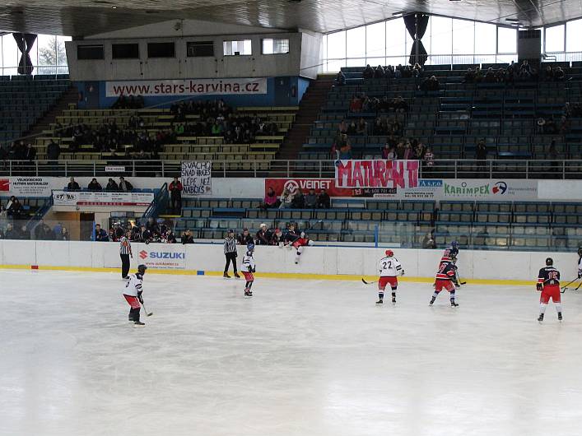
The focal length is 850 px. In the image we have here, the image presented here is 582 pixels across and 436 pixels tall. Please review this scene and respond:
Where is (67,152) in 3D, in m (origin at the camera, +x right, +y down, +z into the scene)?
(-9.15, -2.68, 34.82)

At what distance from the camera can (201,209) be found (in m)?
28.3

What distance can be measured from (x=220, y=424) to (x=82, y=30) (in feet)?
100

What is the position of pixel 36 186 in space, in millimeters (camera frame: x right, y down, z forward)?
(-9537, -1188, 31836)

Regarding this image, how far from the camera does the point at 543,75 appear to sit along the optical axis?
114 ft

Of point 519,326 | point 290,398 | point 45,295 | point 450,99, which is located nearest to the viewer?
point 290,398

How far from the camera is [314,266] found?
24595 millimetres

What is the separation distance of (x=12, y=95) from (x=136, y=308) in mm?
28963

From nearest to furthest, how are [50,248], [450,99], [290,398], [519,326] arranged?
[290,398] < [519,326] < [50,248] < [450,99]

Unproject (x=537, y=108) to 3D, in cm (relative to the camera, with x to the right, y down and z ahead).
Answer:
(950, -424, 3280)

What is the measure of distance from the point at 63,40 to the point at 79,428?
39297mm

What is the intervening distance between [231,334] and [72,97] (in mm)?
28980

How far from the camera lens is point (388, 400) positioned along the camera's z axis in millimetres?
11136

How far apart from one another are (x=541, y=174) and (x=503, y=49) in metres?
12.9

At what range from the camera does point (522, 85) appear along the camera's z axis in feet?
112

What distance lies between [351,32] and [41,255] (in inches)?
791

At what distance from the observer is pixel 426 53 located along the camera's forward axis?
39.2 m

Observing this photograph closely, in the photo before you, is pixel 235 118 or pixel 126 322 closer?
pixel 126 322

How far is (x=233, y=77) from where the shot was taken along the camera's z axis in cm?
3765

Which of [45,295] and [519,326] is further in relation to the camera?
[45,295]

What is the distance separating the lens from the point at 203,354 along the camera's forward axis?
45.6ft

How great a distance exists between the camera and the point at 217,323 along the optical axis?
55.4 feet

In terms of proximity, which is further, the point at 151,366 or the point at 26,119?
the point at 26,119
